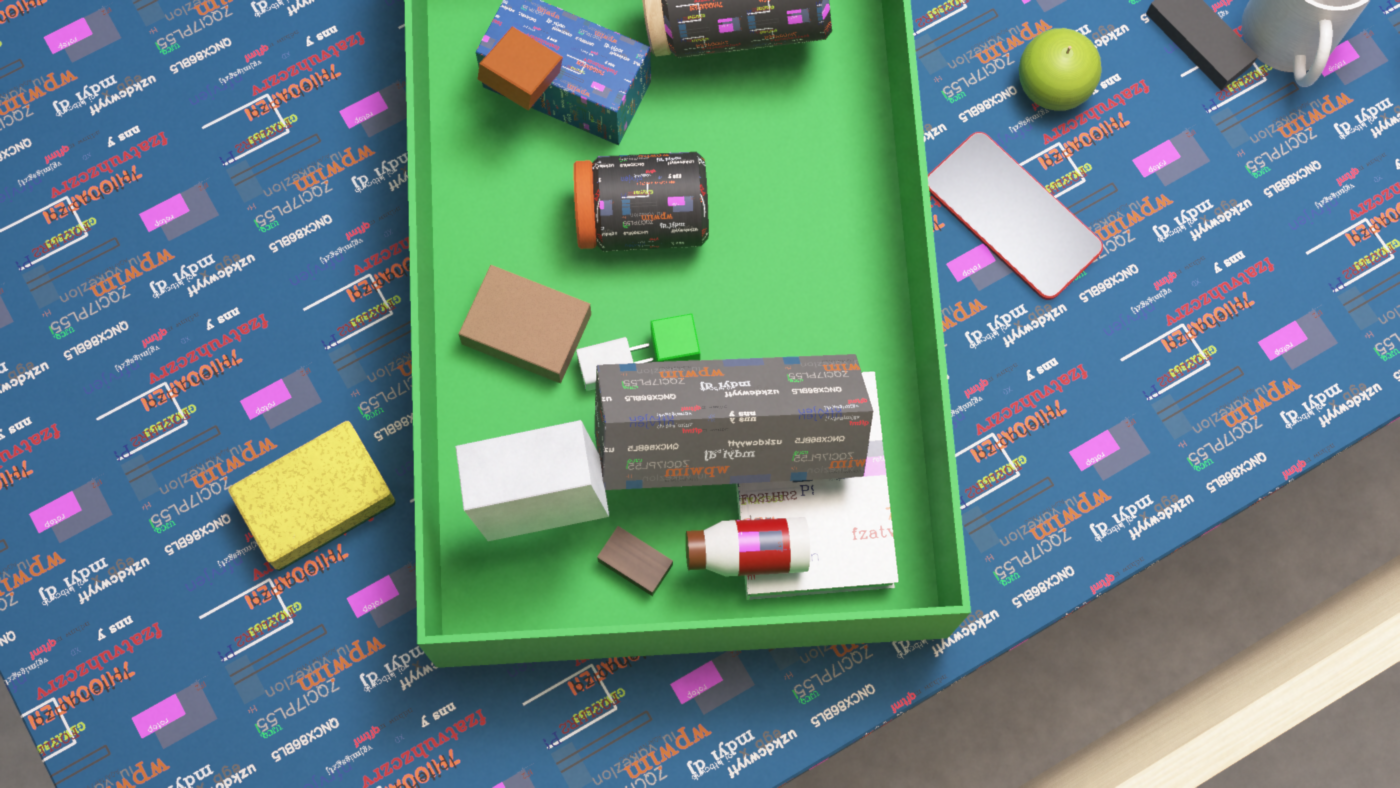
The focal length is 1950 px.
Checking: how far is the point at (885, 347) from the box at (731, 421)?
0.21 m

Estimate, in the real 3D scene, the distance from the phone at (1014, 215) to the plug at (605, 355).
0.36 m

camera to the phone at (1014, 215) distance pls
1.62 m

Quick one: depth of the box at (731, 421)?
1.44 m

